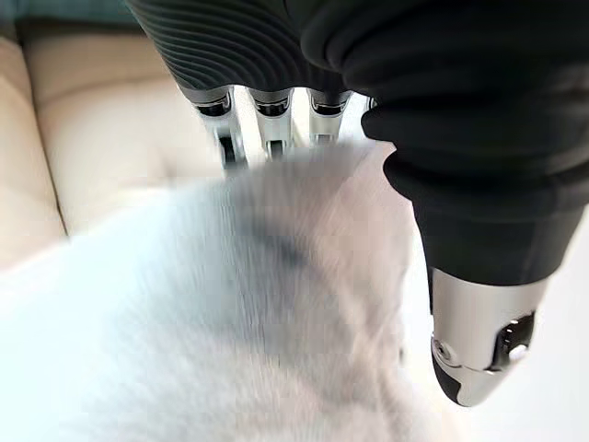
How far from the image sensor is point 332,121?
0.13 m

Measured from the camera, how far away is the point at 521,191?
4.6 centimetres

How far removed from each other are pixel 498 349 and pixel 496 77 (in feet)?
0.18

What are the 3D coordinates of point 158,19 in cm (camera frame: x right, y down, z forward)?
(-3.3, -5.0, 6.6)

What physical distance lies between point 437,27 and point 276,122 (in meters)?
0.10

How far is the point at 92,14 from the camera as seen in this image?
1.391 feet

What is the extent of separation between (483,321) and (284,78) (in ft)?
0.26

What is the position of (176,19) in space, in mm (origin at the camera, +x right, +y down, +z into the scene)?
(-29, -50, 66)

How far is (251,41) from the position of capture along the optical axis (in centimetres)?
7.0

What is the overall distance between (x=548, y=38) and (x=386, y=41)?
2.3 cm

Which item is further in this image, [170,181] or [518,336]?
[170,181]

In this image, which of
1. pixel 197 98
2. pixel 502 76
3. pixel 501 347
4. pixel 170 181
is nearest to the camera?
pixel 502 76

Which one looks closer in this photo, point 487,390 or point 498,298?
point 498,298

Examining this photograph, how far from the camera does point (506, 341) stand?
6.1cm

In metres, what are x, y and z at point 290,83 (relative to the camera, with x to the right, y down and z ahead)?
(-0.003, -0.046, 0.086)

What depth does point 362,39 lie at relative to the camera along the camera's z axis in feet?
0.17

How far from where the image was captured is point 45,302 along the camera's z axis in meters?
0.12

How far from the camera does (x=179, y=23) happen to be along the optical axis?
67mm

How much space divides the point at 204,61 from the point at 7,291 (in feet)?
0.42

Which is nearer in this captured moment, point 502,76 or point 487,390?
point 502,76

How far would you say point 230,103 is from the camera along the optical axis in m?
0.12

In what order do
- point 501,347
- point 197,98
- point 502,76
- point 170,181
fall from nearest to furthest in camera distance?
point 502,76
point 501,347
point 197,98
point 170,181

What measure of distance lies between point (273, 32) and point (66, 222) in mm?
481
